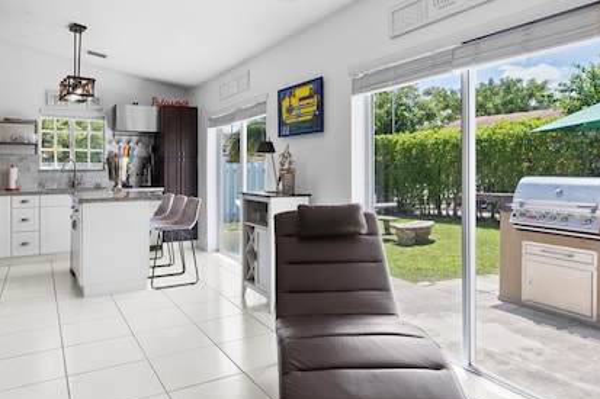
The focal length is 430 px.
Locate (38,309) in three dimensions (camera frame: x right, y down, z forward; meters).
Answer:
(-2.30, 0.96, 3.72)

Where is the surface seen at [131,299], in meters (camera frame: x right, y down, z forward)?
(-1.60, 0.94, 4.03)

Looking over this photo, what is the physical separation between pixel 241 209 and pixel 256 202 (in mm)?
191

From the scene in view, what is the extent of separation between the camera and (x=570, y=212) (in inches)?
89.7

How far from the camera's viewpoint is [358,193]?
3.45m

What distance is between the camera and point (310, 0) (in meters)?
3.32

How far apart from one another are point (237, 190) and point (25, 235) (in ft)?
9.30

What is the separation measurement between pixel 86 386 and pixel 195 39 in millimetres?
3483

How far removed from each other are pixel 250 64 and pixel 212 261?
2.57 meters

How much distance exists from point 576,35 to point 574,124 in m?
0.44

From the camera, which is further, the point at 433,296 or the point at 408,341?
the point at 433,296

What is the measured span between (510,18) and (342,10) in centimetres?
153

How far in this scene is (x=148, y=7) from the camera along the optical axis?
3794 mm

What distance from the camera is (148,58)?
5.48 metres

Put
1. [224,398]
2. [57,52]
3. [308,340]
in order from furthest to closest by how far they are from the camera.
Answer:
[57,52], [224,398], [308,340]

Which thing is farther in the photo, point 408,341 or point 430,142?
point 430,142

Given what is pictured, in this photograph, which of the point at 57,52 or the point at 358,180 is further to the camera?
the point at 57,52

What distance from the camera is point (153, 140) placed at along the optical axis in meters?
6.82

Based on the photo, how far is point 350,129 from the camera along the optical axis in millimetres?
3415

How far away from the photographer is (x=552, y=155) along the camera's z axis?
2.31 m

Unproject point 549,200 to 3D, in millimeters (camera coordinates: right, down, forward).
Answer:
(1313, 0, 2347)

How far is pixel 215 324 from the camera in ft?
11.3

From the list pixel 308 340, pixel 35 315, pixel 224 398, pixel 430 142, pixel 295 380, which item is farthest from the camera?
pixel 35 315
